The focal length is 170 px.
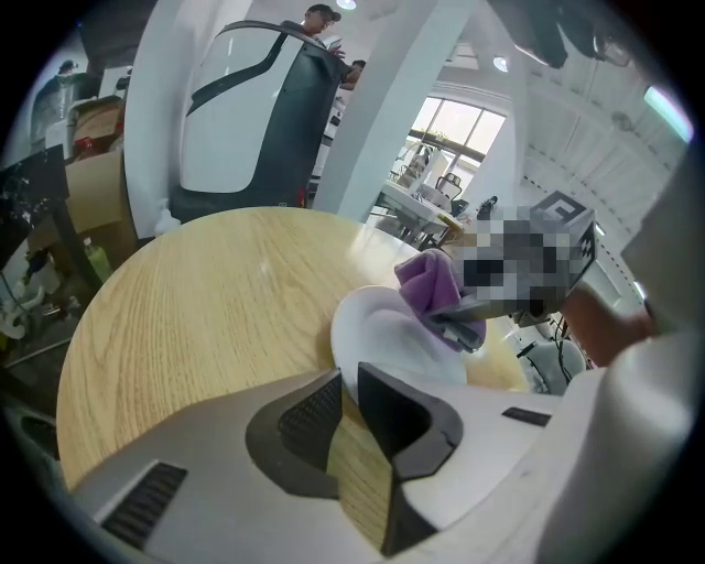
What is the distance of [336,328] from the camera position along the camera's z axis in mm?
136

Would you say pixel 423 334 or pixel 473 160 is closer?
pixel 423 334

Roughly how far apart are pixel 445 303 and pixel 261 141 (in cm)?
87.4

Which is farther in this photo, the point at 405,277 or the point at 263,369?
the point at 405,277

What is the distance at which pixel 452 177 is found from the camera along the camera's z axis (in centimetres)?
230.9

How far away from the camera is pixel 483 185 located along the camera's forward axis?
3.57 meters

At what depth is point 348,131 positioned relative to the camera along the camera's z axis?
544mm

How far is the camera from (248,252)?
6.62 inches

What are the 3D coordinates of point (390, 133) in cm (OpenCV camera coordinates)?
(15.3, -61.4, 52.1)

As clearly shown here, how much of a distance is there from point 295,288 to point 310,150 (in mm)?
860

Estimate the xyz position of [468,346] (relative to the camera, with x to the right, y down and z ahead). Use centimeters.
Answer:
(13.2, 6.8, 16.1)

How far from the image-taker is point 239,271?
0.480 ft

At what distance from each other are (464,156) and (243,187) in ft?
20.11

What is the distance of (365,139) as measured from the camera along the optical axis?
0.50 m

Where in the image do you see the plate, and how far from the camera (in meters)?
[380,336], 0.150 meters

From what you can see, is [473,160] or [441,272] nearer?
[441,272]

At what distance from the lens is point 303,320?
0.466 ft

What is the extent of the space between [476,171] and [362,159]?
17.848 ft
